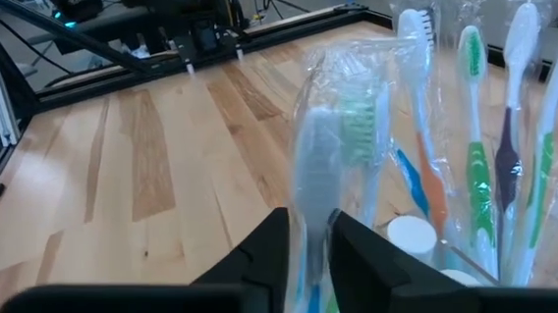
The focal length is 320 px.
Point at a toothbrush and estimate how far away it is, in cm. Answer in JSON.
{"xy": [472, 58], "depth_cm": 17.3}
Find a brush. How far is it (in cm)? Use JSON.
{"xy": [529, 234], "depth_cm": 16.7}
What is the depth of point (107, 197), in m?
0.37
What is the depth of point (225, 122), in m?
0.47
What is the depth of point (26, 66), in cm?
59.5
